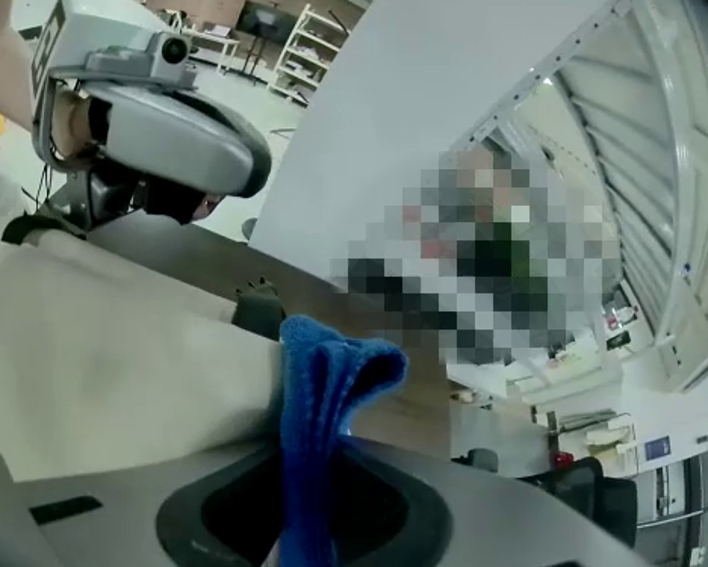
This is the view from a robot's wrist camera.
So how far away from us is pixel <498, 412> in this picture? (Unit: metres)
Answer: 2.216 metres
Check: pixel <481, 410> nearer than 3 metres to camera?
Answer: yes
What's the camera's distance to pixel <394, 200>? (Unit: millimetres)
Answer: 424 millimetres
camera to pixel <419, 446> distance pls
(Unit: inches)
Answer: 13.3 inches
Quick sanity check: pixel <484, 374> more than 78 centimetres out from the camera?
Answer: yes
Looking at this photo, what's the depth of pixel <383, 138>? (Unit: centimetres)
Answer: 33.9 centimetres
